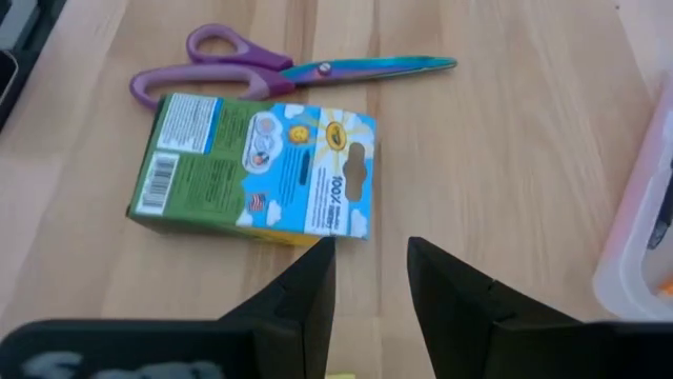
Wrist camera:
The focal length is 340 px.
sideways and up-down fingertip shift to the green-yellow crayon box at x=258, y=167 (centimetres)	left 5.0, up 0.7
forward distance from fingertips along the approach axis to the green-yellow crayon box (centimetres)	6.8
